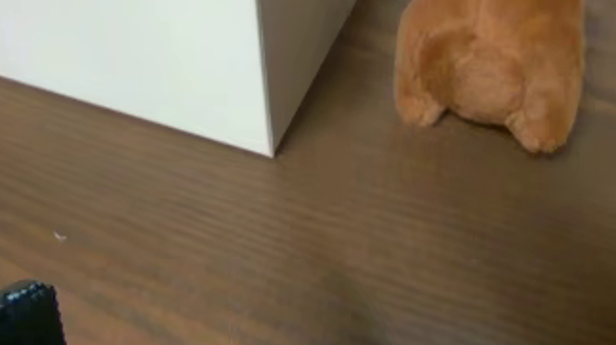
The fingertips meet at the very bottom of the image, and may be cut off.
Input: how to center the jaws on the brown plush toy? left or right, up or down, how much
Answer in mm.
Output: right: 59 mm; up: 2 mm
Input: What's the approach distance from the fingertips to the brown plush toy (mm)?
Output: 172 mm
